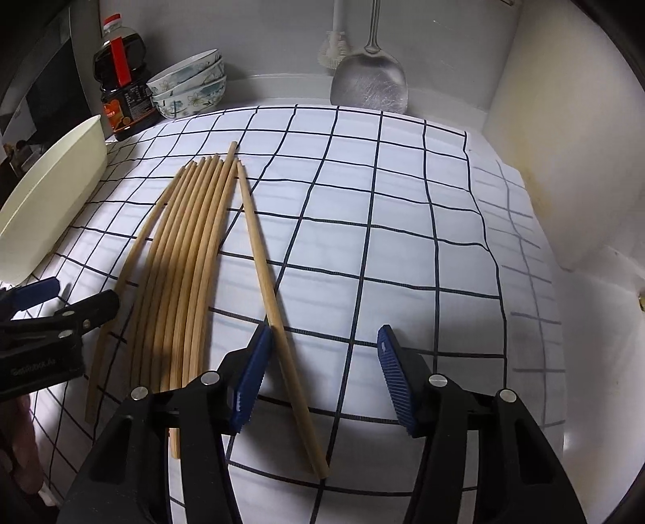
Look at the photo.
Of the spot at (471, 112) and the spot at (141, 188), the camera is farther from the spot at (471, 112).
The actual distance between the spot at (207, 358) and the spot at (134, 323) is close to two inches.
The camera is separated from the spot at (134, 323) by five inches.
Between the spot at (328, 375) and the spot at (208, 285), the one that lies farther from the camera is the spot at (208, 285).
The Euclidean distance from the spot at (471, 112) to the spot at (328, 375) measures sixteen inches.
